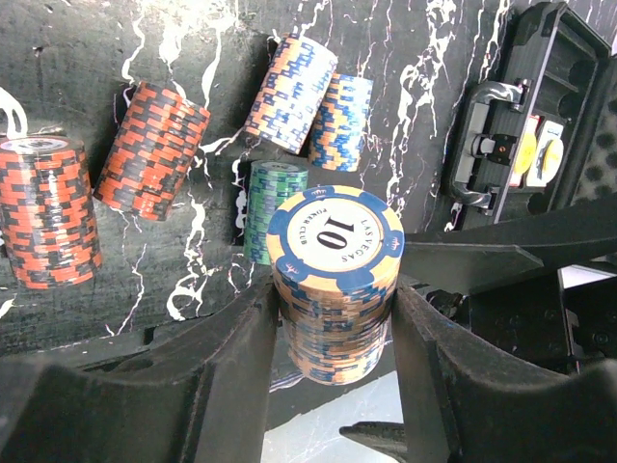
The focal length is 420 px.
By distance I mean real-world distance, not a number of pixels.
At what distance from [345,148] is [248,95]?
76 mm

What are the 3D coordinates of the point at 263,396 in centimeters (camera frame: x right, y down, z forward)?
(-1.2, 4.7, 11.8)

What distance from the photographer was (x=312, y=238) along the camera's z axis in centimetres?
12.0

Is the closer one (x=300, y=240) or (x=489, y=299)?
(x=300, y=240)

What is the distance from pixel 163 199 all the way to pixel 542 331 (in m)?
0.200

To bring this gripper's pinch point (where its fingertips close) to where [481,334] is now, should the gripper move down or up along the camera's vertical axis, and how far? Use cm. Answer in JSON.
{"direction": "down", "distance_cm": 3.2}

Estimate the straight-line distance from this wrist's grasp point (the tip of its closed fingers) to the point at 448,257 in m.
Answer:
0.059

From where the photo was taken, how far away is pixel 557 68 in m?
0.543

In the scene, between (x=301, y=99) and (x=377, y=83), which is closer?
(x=301, y=99)

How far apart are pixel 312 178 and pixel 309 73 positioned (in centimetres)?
10.0

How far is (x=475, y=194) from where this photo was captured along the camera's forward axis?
467mm

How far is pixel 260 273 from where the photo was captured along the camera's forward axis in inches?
13.57

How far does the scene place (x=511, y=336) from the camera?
18.9 cm

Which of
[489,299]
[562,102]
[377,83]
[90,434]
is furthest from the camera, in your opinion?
[562,102]

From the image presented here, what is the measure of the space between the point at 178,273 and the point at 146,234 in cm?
3.9

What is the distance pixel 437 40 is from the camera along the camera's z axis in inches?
15.11

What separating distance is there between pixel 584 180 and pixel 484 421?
704 mm

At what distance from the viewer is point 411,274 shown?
0.196 meters

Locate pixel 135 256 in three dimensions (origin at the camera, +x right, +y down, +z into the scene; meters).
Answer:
(-0.109, 0.016, 0.273)

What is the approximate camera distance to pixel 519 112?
44.5 centimetres

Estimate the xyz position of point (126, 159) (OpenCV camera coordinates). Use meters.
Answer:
(-0.092, -0.036, 0.219)

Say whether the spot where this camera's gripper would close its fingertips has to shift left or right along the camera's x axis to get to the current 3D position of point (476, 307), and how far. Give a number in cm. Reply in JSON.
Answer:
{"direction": "right", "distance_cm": 7.9}

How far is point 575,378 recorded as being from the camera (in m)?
0.037

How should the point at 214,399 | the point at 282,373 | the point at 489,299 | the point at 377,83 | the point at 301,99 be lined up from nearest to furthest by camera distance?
1. the point at 214,399
2. the point at 489,299
3. the point at 301,99
4. the point at 377,83
5. the point at 282,373

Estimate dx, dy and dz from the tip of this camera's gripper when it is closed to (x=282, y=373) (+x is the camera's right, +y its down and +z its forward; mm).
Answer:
(-34, 120, 260)

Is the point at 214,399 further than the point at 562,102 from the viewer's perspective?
No

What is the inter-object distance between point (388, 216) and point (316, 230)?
0.022 meters
